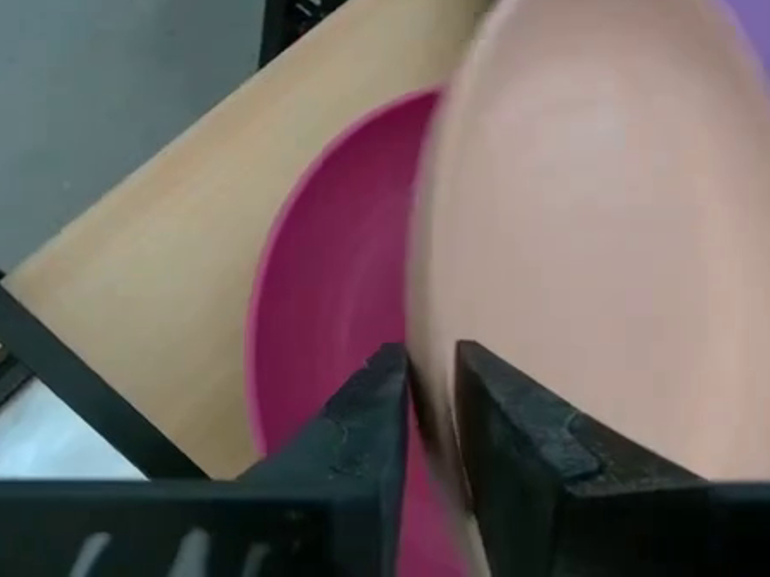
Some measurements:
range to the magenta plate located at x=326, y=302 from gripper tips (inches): 5
